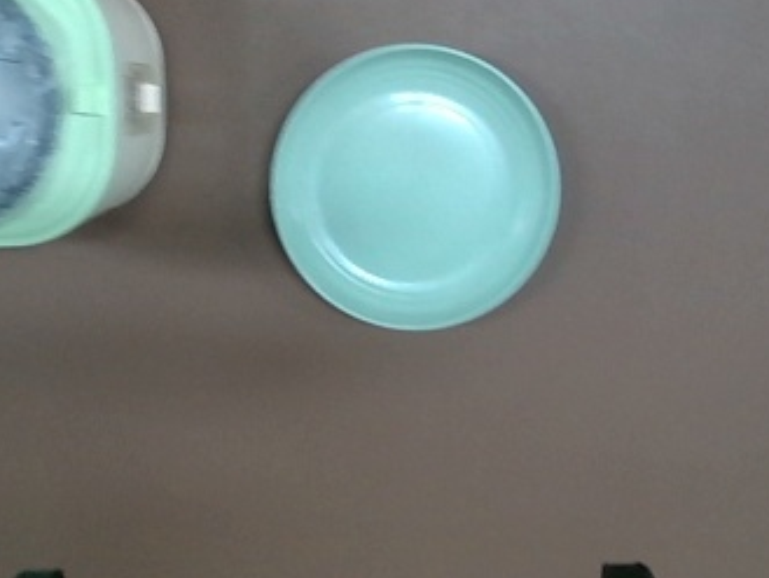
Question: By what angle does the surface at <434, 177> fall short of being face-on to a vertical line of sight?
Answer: 1 degree.

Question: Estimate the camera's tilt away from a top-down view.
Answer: 13 degrees.

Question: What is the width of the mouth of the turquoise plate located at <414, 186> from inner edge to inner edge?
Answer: 18.6 cm.

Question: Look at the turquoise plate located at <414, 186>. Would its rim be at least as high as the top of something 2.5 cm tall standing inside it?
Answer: Nope.

